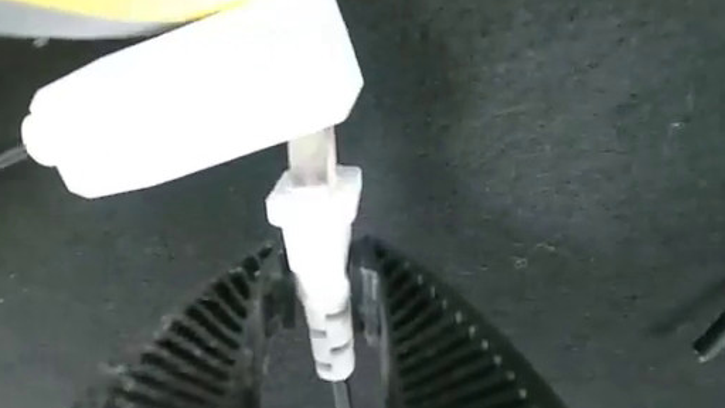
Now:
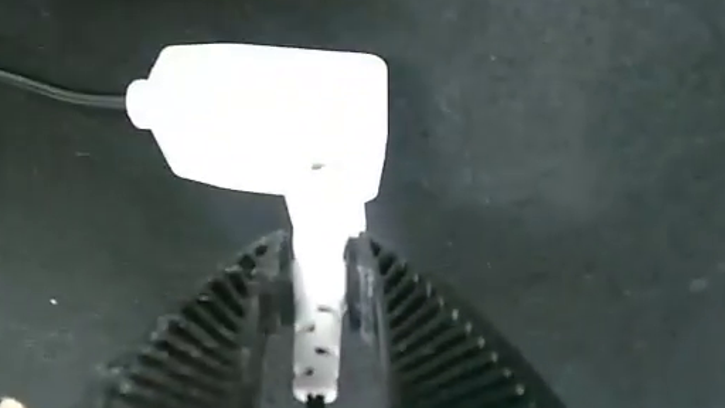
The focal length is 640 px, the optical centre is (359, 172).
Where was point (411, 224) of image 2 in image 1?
[226, 203]
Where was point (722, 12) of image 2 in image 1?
out of view
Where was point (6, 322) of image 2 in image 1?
out of view
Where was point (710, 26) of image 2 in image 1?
out of view
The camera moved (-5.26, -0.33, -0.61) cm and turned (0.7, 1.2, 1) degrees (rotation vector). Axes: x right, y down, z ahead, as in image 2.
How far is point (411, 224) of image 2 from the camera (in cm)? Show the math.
In image 1: (226, 203)
Lens distortion: small
Without the rotation = (226, 203) rotated by (-0.7, -1.2, -1) degrees = (212, 213)
Shift in x = 212 - 411 = -199 px
Pixels from centre = 212 - 359 = -147 px
Depth = (focal length * move right - pixels from centre * move ahead) / shift = (640 * (-5.26) - (-147) * (-0.61)) / (-199) = (-3366.4 - 89.67) / (-199) = -3456.07 / (-199) = 17.4 cm
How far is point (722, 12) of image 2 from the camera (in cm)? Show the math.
In image 1: out of view, so can't triangulate
Depth: about 14.2 cm
